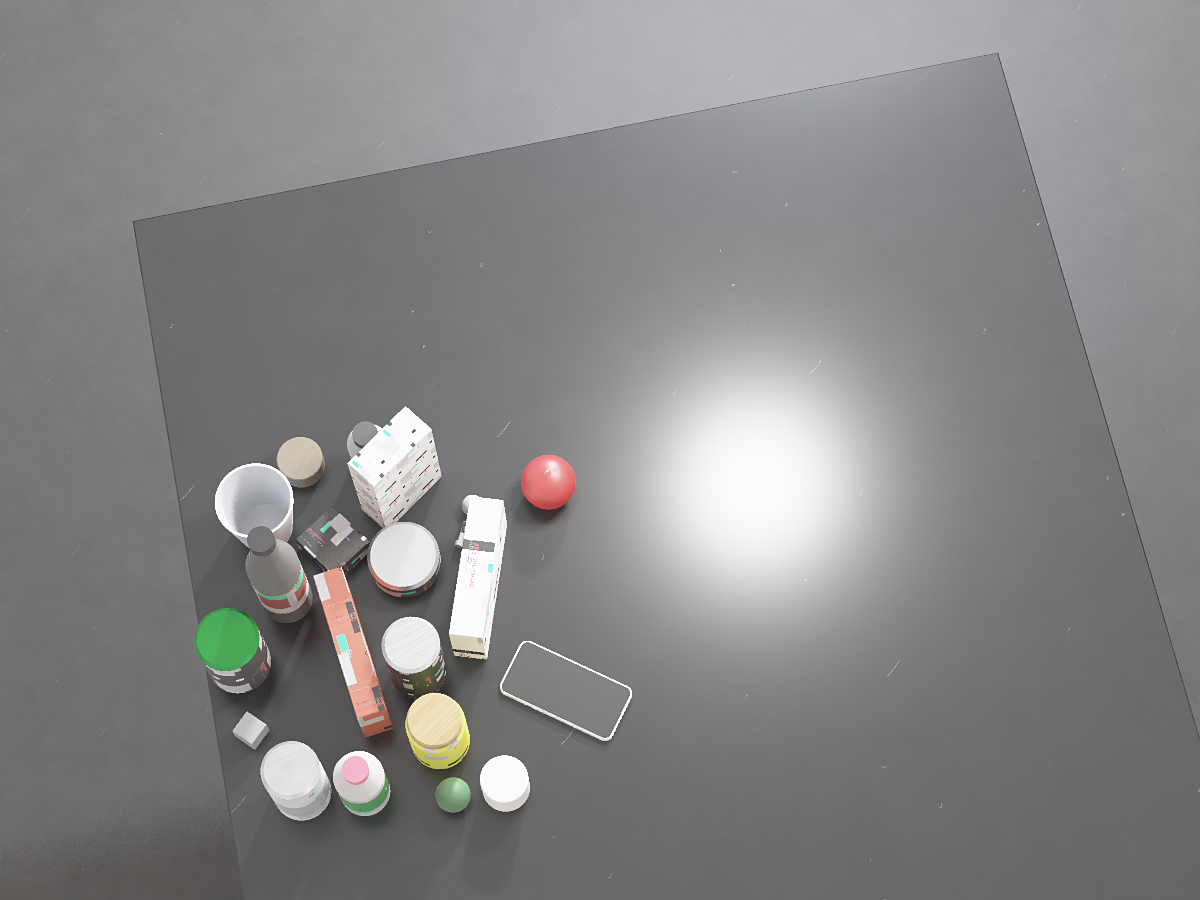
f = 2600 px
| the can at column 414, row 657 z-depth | 2.92m |
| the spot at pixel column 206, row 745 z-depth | 3.69m |
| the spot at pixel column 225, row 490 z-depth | 3.02m |
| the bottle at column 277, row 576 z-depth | 2.91m |
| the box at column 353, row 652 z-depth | 2.95m |
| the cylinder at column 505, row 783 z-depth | 2.94m |
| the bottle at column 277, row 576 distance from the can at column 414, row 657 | 0.18m |
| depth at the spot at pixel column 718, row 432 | 3.13m |
